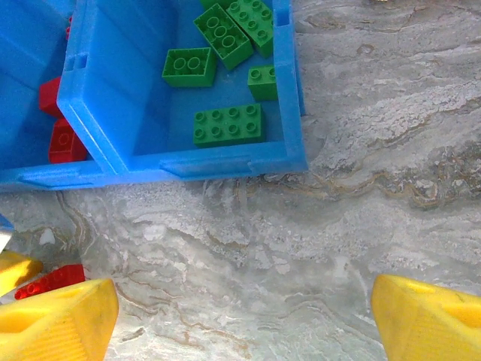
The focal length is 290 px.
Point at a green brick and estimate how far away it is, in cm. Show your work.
Position in the image: (231, 44)
Endpoints: (211, 45), (237, 26)
Apparent size = √((237 - 211)² + (45 - 26)²) = 32 px
Real size ≈ 3.2 cm
Distance = focal length × real size / apparent size = 290 × 3.2 / 32 = 29.0 cm
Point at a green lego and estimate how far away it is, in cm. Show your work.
Position in the image: (261, 78)
Endpoints: (260, 66), (263, 100)
Apparent size = √((263 - 260)² + (100 - 66)²) = 34 px
Real size ≈ 3.0 cm
Distance = focal length × real size / apparent size = 290 × 3.0 / 34 = 25.6 cm
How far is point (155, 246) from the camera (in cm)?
27.8
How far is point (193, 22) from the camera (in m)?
0.300
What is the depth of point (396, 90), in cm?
25.0
